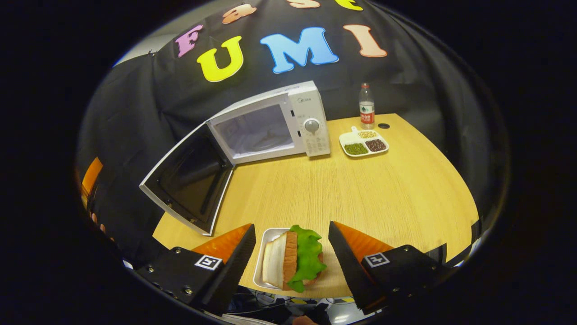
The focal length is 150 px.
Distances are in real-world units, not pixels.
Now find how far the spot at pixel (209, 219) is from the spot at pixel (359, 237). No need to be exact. Approximately 37 cm.
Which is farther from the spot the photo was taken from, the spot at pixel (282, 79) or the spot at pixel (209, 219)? The spot at pixel (282, 79).
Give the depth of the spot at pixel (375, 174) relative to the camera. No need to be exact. Approximately 35 cm.
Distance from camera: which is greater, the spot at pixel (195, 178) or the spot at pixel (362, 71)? The spot at pixel (362, 71).
